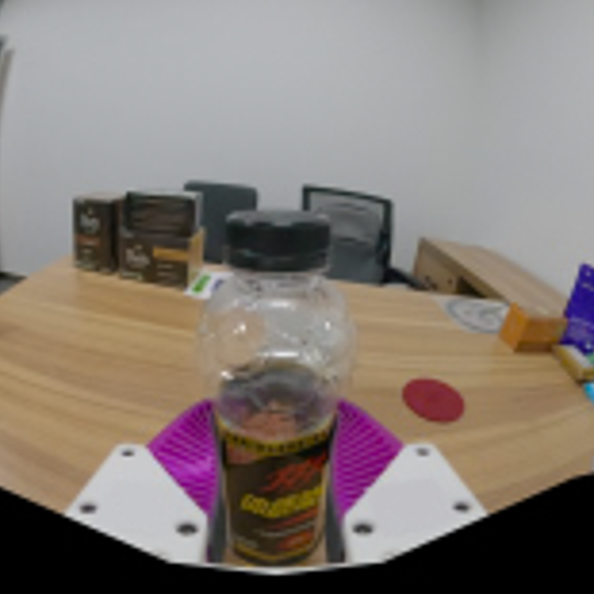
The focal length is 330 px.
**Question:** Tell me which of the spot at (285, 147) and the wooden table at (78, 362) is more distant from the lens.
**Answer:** The spot at (285, 147)

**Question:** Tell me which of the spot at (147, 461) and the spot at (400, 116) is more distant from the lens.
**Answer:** The spot at (400, 116)

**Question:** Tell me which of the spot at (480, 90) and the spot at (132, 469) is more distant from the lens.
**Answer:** The spot at (480, 90)

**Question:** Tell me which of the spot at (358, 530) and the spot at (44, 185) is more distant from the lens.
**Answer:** The spot at (44, 185)

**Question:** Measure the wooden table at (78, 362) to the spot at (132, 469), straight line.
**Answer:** 34.2 centimeters

